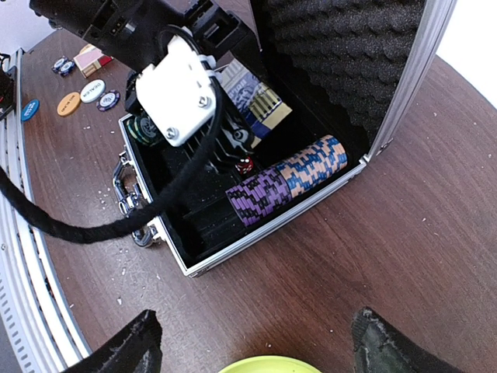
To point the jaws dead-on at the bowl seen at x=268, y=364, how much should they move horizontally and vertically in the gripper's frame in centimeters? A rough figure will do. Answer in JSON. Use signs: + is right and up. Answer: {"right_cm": 1, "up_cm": -13}
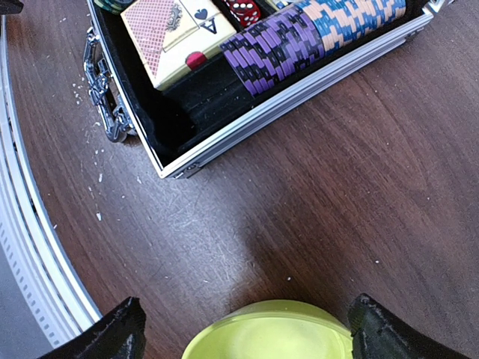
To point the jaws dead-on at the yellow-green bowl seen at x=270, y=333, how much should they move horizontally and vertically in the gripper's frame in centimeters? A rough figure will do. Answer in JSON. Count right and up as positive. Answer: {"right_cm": 2, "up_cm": -7}
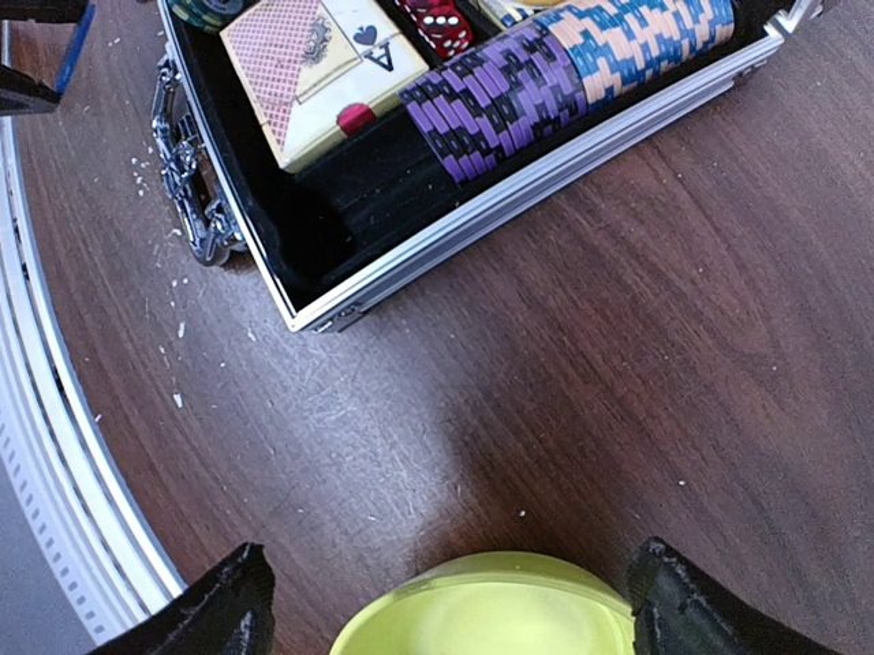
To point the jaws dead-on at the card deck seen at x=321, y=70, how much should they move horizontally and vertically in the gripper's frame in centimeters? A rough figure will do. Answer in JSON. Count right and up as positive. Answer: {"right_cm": -5, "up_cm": 11}
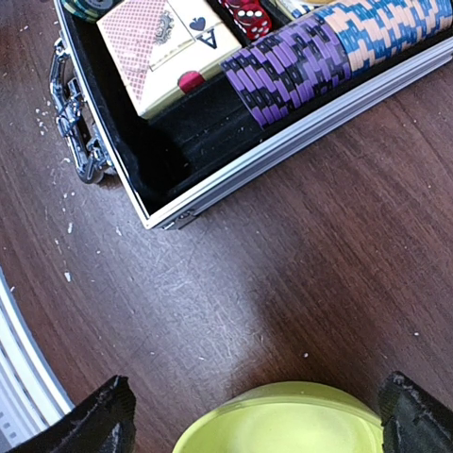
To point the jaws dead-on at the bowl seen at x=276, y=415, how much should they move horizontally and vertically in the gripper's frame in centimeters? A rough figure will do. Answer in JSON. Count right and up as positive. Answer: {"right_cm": 1, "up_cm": -7}
